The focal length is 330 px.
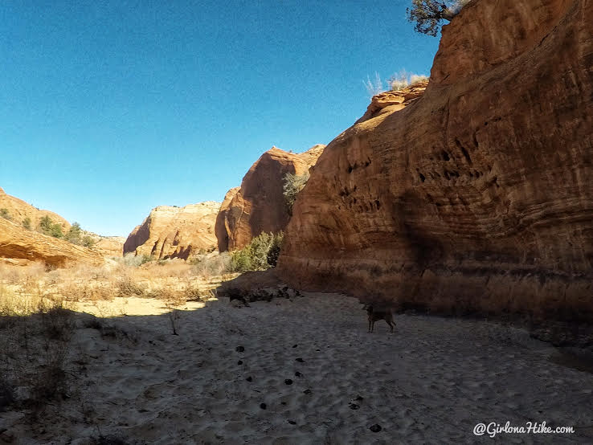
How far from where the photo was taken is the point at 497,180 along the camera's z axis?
7828 millimetres

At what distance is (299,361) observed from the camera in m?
5.27

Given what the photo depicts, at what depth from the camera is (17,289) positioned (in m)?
11.1

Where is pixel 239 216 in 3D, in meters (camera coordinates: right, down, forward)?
(-5.67, -0.59, 32.88)

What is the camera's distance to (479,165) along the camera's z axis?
27.2ft

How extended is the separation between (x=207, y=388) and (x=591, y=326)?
6.43 m

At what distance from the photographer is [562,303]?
6.33m

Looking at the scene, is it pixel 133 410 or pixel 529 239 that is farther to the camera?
pixel 529 239

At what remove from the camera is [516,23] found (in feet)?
27.6

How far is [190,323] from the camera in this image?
8070 mm

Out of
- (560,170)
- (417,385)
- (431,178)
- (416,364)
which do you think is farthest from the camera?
(431,178)

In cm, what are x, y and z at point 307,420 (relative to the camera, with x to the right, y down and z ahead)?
(11, 204, 343)

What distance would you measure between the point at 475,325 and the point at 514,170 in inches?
140

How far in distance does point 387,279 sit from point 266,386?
7.62m

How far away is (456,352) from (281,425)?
4127 mm

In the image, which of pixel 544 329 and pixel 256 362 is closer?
pixel 256 362

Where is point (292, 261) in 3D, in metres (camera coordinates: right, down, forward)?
(-0.22, 1.95, 16.64)

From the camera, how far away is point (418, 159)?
10.0m

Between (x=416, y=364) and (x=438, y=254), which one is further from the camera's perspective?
(x=438, y=254)

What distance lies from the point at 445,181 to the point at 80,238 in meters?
35.5

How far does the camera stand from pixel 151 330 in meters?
6.60

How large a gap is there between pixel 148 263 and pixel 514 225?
30.6 m

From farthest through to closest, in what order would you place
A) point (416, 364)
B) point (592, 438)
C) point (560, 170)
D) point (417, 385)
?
1. point (560, 170)
2. point (416, 364)
3. point (417, 385)
4. point (592, 438)
